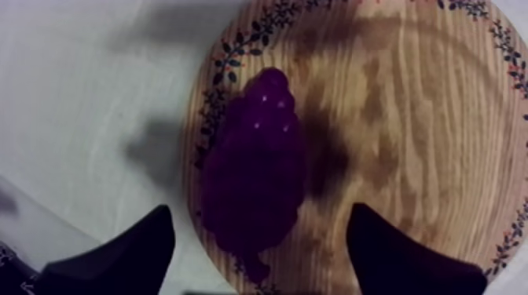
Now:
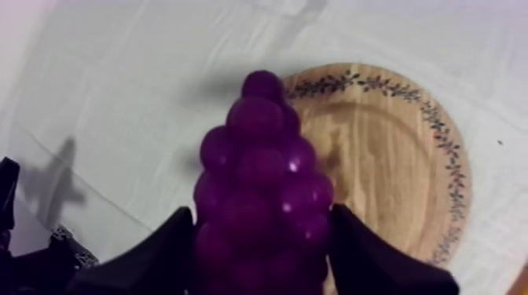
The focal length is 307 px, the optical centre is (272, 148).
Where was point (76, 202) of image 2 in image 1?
[8, 211]
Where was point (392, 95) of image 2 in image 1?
[451, 7]
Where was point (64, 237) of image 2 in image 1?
[5, 259]
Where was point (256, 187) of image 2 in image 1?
moved
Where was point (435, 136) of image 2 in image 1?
[510, 71]
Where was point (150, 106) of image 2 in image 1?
[71, 58]
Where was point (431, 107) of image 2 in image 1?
[503, 30]
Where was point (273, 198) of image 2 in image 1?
moved
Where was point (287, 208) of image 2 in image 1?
moved
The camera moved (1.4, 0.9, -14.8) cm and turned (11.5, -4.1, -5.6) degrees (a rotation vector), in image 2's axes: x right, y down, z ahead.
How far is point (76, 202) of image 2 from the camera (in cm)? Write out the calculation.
Match in image 1: (8, 211)
Lens distortion: too large to triangulate
Estimated depth ≈ 39.9 cm
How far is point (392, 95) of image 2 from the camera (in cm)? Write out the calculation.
Match in image 1: (451, 7)
Lens distortion: too large to triangulate
Estimated depth ≈ 33.4 cm
